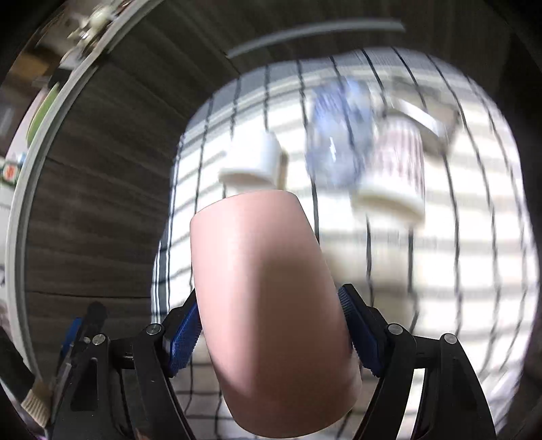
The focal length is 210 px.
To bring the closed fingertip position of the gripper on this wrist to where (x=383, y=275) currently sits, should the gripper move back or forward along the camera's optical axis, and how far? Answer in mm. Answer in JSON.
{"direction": "forward", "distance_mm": 59}

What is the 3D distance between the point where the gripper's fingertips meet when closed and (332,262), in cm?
10.3

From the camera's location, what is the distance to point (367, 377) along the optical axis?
0.168m

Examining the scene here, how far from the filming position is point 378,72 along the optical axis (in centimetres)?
22.3

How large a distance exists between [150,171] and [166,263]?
60.8 cm

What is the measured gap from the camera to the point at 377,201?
0.534 ft

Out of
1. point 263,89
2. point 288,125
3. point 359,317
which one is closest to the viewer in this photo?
point 359,317

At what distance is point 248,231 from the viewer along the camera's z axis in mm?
77

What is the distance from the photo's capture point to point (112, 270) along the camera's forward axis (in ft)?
1.865

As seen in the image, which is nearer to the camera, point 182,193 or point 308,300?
point 308,300

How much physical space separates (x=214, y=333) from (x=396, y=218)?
0.607 ft

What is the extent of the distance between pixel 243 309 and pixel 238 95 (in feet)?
1.264

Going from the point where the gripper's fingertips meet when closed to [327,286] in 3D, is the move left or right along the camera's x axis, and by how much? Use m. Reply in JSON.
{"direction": "right", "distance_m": 0.022}

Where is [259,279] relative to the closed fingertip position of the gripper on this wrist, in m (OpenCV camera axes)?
(-0.006, -0.020, -0.056)

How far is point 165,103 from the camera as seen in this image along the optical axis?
0.723 meters

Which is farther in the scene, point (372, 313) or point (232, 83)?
point (232, 83)

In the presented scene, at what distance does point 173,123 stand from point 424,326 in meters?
1.081

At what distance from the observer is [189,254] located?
293mm

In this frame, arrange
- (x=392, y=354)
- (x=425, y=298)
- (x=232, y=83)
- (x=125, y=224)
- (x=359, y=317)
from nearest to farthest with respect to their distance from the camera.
(x=392, y=354)
(x=359, y=317)
(x=425, y=298)
(x=232, y=83)
(x=125, y=224)

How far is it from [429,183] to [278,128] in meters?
0.213

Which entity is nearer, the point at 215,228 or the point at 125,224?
the point at 215,228

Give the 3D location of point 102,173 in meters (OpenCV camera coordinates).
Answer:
(-0.593, -0.207, 0.516)

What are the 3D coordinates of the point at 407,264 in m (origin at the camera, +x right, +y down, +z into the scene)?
(0.136, 0.032, 0.180)

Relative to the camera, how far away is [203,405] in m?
0.230

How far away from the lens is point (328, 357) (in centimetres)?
7.1

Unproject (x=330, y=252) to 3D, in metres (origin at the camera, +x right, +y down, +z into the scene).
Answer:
(0.060, 0.020, 0.215)

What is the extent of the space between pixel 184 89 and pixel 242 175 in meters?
0.782
